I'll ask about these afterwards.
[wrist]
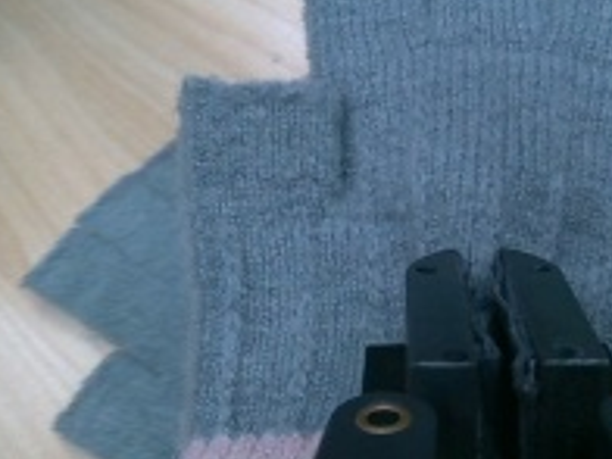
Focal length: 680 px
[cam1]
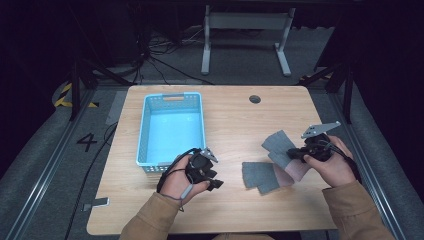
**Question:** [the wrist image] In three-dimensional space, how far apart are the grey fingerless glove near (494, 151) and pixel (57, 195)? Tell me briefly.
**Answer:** roughly 0.167 meters

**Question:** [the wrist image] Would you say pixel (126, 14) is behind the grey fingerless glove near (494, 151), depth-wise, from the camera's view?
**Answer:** Yes

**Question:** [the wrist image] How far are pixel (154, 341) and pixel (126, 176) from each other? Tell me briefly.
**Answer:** ~0.058 meters

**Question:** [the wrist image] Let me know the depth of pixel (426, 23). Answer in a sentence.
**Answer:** It's 0.133 meters away.

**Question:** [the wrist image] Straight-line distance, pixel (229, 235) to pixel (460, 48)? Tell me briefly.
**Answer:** roughly 0.064 meters

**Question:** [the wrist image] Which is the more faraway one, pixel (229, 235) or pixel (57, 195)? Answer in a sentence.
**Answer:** That's pixel (57, 195).

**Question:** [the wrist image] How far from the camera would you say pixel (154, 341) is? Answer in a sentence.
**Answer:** The camera is 0.212 meters from pixel (154, 341).

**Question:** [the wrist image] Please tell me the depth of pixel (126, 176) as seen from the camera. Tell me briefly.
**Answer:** Around 0.237 meters.

